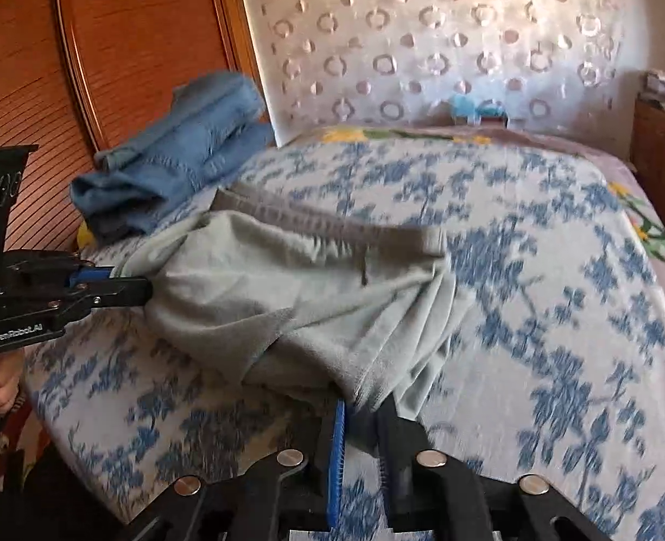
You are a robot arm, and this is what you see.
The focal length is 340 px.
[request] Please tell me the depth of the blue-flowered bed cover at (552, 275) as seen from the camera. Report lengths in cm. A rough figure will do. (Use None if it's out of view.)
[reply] Approximately 20 cm
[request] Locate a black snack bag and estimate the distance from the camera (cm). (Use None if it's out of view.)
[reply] None
